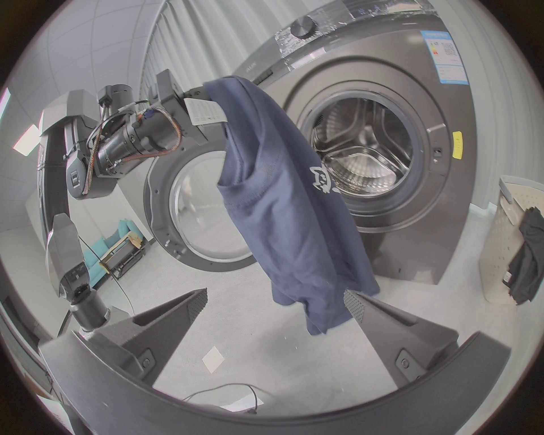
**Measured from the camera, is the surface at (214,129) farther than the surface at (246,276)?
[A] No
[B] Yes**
A

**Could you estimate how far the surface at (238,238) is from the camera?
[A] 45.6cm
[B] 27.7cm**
A

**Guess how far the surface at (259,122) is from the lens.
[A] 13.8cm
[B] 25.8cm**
A

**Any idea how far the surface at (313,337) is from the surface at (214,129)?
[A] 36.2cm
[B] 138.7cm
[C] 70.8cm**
C

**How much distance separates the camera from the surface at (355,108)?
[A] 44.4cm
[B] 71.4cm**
A

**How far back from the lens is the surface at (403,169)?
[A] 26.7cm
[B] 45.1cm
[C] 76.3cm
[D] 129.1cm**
B

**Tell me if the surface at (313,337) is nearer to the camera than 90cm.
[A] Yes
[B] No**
A

